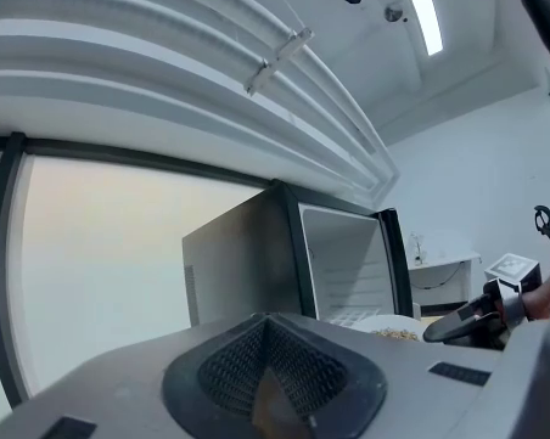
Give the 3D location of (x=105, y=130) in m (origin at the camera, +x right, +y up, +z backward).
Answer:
(-0.764, 0.415, -0.599)

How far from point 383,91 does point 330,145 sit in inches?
68.74

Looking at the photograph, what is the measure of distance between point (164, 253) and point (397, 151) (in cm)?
318.7

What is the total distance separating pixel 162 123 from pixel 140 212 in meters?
0.44

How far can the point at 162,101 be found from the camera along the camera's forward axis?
68.7 centimetres

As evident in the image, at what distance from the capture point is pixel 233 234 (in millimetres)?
255

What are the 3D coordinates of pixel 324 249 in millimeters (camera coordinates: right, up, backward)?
(157, -96, -573)

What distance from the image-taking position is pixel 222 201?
116.2 centimetres

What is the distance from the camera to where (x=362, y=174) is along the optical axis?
2190mm

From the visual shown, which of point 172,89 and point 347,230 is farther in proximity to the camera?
point 172,89

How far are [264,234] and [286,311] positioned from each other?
8.9 centimetres

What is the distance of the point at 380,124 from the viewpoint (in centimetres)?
258.3

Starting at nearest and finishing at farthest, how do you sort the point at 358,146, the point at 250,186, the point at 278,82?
the point at 278,82
the point at 250,186
the point at 358,146

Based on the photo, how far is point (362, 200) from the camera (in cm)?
230.9

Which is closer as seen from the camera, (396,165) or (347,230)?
(347,230)

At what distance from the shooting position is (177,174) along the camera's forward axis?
38.74 inches

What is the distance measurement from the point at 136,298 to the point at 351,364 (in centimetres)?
94.1

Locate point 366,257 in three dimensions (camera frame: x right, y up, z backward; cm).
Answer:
(25.8, -10.4, -48.4)

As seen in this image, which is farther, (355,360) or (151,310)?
(151,310)

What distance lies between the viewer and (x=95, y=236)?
610 millimetres

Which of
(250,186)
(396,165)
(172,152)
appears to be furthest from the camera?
(396,165)

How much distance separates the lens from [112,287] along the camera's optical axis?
60.5 centimetres

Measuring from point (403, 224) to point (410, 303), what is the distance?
2.42 metres
